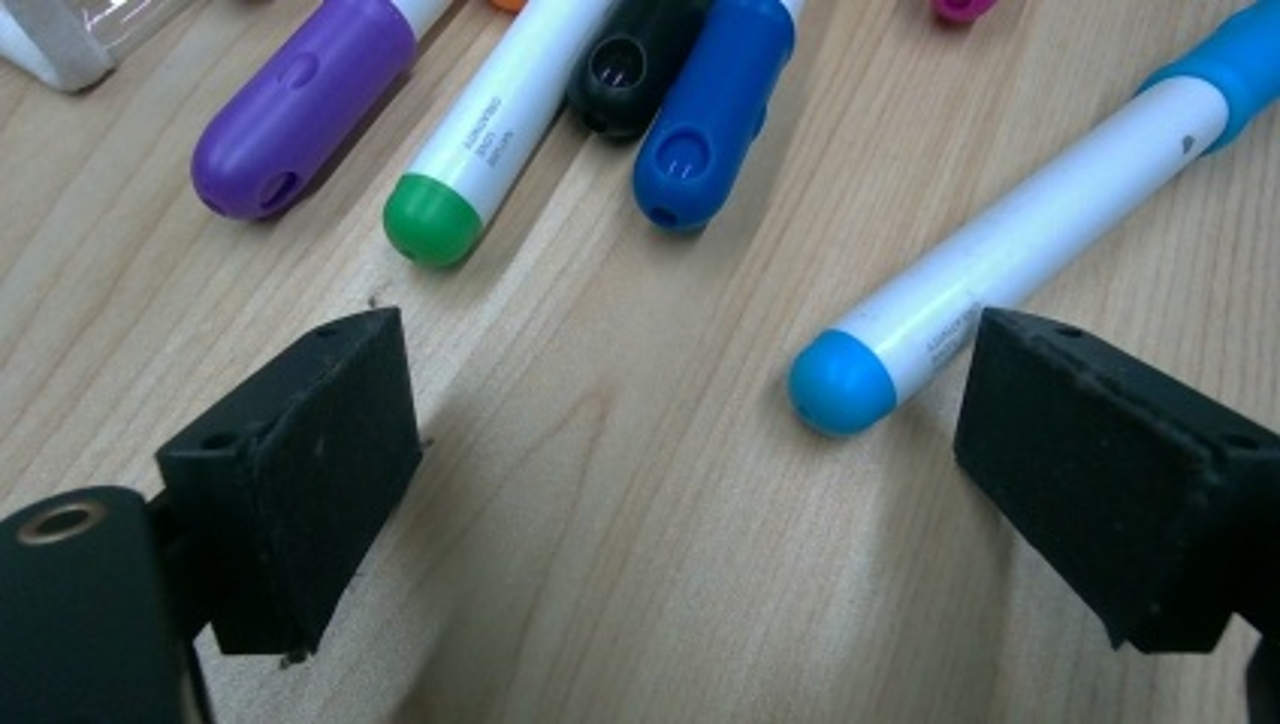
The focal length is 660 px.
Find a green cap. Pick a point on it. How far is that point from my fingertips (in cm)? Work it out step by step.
Where the fingertips would meet: pixel (698, 374), depth ≈ 11.2 cm
Green cap: pixel (433, 224), depth ≈ 10.1 cm
Forward = object depth - fingertip depth = 10.1 - 11.2 = -1.1 cm
Right of the fingertips ≈ -4.2 cm
Down from the fingertips ≈ -2.3 cm
Total distance = sqrt(forward^2 + right^2 + down^2) = sqrt((-1.1)^2 + (-4.2)^2 + (-2.3)^2) = 4.9 cm
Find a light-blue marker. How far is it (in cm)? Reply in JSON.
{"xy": [895, 339], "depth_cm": 9.1}
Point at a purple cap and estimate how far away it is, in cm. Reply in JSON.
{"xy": [273, 137], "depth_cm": 10.6}
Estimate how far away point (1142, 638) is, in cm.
6.4
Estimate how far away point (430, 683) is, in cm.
8.6
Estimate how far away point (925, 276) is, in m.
0.10
